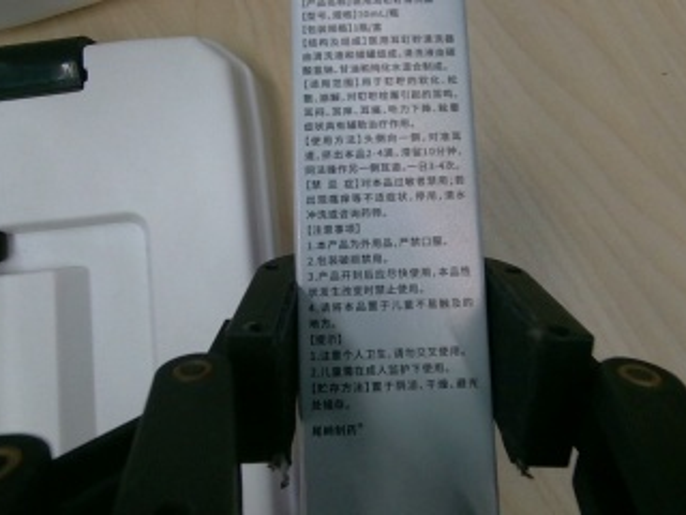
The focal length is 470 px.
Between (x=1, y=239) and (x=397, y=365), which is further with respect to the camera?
(x=1, y=239)

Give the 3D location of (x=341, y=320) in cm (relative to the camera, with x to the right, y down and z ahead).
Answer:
(0.0, 1.1, 8.4)

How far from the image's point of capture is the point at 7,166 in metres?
0.154

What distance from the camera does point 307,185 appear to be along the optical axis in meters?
0.087

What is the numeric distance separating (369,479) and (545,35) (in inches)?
7.09

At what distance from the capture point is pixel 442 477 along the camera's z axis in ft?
0.260

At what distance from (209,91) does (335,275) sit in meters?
0.100

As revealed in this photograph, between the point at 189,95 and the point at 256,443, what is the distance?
0.121 meters

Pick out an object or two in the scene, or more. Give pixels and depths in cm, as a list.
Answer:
- small printed carton (384,267): 8.5 cm

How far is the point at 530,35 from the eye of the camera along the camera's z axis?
7.24 inches

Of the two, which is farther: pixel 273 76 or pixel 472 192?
pixel 273 76

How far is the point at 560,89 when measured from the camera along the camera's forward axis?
7.13 inches

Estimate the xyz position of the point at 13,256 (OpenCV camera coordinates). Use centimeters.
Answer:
(-11.1, 0.0, 15.5)

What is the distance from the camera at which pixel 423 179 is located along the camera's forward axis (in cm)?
8.7

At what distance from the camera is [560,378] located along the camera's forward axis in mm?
69

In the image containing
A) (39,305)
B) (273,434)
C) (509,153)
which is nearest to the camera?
(273,434)

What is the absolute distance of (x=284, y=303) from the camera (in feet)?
0.263

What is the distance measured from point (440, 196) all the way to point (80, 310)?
0.126 metres
